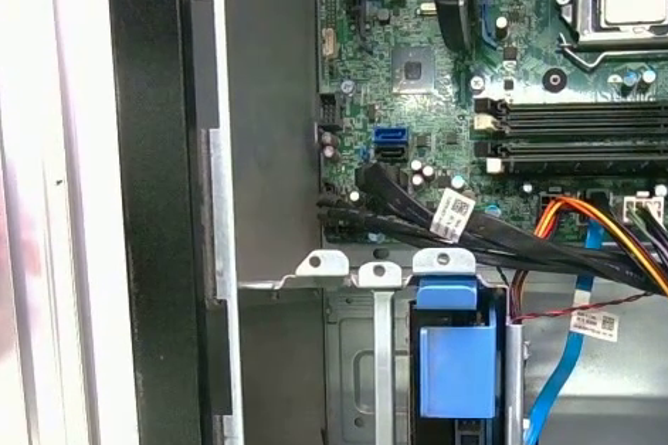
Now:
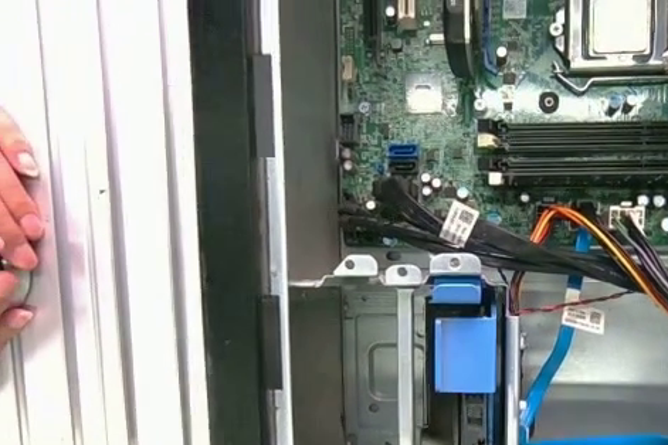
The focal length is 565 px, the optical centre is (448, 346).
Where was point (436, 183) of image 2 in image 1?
[427, 171]
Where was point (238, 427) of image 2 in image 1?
out of view
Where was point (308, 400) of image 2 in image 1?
[279, 417]
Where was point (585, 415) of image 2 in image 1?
[594, 431]
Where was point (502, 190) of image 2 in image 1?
[502, 179]
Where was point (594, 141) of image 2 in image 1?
[606, 123]
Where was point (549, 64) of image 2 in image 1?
[555, 37]
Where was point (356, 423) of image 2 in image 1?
[340, 438]
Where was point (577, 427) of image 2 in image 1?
[586, 443]
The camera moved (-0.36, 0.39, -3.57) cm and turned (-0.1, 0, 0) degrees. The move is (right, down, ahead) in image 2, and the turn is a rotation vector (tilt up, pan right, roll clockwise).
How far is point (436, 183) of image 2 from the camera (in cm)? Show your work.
Same point in image 1: (427, 171)
Lens distortion: small
Without the rotation = (427, 171) rotated by (0.1, 0, 0) degrees = (427, 170)
Parallax in y = 170 - 183 = -13 px
Pixels from centre = 170 - 346 = -176 px
Depth = (focal length × move down - pixels from centre × move ahead) / parallax = (565 × 0.39 - (-176) × (-3.57)) / (-13) = (220.35 - 628.32) / (-13) = -407.97 / (-13) = 31.4 cm
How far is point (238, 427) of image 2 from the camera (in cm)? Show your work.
Same point in image 1: out of view, so can't triangulate
Estimated depth ≈ 18.7 cm
